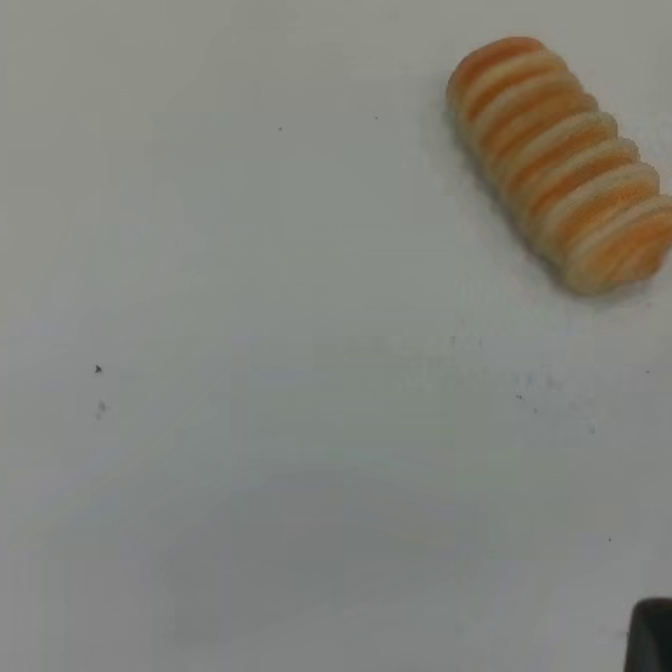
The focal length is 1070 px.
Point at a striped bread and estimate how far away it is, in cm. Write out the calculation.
Location: (578, 191)
Endpoints: (508, 207), (614, 121)
Size in the image = √((614 - 508)² + (207 - 121)²) = 136 px
Physical size ≈ 6.1 cm
Depth = focal length · physical size / size in the image = 1070 · 6.1 / 136 = 48.0 cm
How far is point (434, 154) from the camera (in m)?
0.54
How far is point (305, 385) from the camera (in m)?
0.49
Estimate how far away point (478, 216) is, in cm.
52.5
